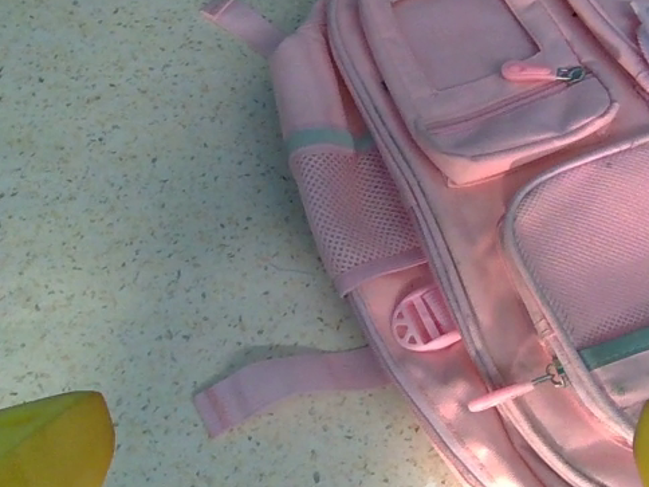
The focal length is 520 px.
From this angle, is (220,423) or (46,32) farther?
(46,32)

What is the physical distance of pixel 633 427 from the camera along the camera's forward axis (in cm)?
20.0

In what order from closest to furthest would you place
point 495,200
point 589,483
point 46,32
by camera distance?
point 589,483, point 495,200, point 46,32

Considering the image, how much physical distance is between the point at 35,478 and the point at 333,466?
229mm

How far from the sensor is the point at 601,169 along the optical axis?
24.8 centimetres

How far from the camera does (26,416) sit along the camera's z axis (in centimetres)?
8.5

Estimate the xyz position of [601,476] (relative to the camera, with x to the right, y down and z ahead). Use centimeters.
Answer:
(12.1, 10.2, 22.0)

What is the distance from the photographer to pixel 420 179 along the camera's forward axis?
0.894 ft

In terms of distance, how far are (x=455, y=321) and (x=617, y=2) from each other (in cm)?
22.5

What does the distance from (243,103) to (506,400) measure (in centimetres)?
25.6

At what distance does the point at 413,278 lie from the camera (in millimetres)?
284

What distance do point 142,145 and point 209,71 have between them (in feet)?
0.241

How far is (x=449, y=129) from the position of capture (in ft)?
0.898

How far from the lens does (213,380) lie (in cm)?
29.7

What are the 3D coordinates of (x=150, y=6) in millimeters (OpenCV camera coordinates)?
(-128, -175, 390)

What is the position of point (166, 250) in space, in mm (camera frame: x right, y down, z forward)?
(-94, 4, 322)

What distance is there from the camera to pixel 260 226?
0.334 m

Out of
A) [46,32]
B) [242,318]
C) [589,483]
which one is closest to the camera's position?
[589,483]

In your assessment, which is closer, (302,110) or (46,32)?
(302,110)

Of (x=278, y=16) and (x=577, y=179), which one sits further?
(x=278, y=16)

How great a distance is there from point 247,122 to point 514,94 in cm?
17.7

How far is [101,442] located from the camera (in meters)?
0.096

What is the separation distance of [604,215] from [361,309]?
131 mm
